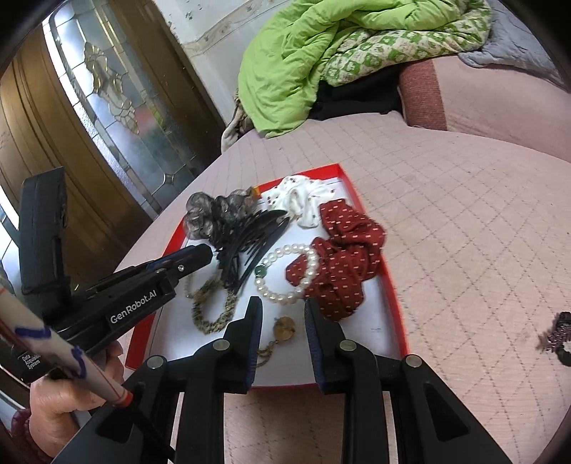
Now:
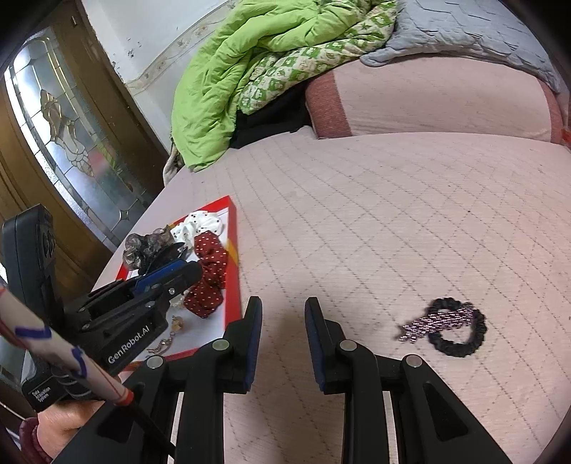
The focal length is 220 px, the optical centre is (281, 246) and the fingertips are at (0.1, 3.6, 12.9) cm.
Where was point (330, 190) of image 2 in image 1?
[455, 182]
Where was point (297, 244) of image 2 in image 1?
[440, 236]
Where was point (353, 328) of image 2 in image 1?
[509, 338]
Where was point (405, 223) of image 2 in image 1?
[531, 234]
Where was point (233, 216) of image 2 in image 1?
[351, 188]
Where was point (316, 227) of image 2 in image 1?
[455, 220]
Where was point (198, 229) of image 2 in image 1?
[309, 197]
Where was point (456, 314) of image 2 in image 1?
out of view
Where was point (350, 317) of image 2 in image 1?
[506, 326]
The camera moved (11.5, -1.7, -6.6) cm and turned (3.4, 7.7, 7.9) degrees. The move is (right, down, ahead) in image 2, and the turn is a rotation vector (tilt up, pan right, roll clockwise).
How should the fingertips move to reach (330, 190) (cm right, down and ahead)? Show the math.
In image 1: (455, 182)
Lens distortion: too large to triangulate
Depth by eye: about 31.9 cm
Right of the camera: about 7.4 cm
Down from the camera: about -8.5 cm
From the fingertips = (right, down, depth) - fingertips = (7.4, -8.5, 31.9) - (0.1, 3.6, 12.9) = (7.3, -12.1, 19.0) cm
Between the fingers? no
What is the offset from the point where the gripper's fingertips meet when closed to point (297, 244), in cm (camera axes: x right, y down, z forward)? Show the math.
In image 1: (440, 236)
Lens distortion: too large to triangulate
Depth by eye: about 26.9 cm
Right of the camera = (x - centre x) * depth / focal length = (297 - 281) * 26.9 / 220 = 2.0 cm
Down from the camera = (y - centre y) * depth / focal length = (244 - 246) * 26.9 / 220 = -0.2 cm
From the fingertips = (right, down, depth) - fingertips = (2.0, -0.2, 26.9) - (0.1, 3.6, 12.9) = (1.9, -3.8, 14.0) cm
Between the fingers? no
